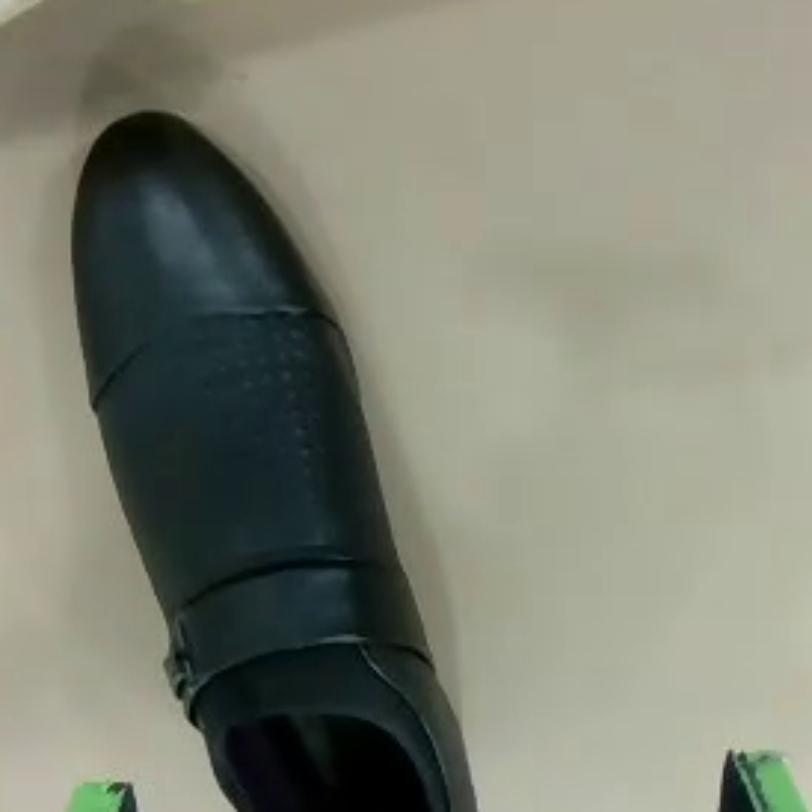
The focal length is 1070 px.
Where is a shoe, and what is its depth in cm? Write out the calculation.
Pixel: (220, 377)
Opposite edges: (150, 572), (383, 504)
Size in pixels = sqrt((383 - 150)**2 + (572 - 504)**2) = 243 px
Actual size ~ 7.3 cm
Distance from the camera = focal length * actual size / size in pixels = 1070 * 7.3 / 243 = 32.1 cm
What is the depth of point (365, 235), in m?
0.340
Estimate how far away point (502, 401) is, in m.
0.355
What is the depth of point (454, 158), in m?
0.330
